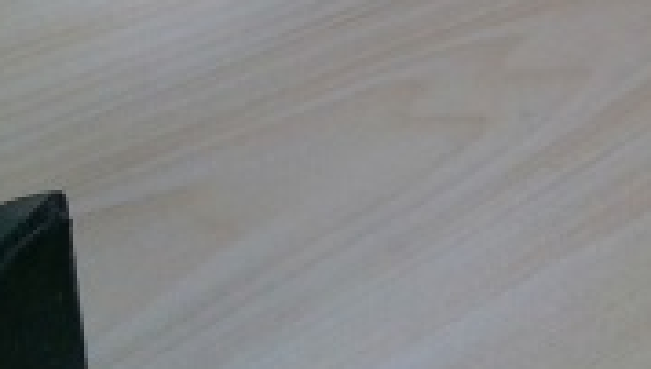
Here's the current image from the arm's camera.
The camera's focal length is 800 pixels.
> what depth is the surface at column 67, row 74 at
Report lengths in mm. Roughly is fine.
241 millimetres.
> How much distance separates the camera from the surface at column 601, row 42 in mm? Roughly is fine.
259 millimetres.
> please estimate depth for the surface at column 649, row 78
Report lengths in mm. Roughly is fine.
252 millimetres.
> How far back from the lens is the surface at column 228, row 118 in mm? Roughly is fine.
236 millimetres.
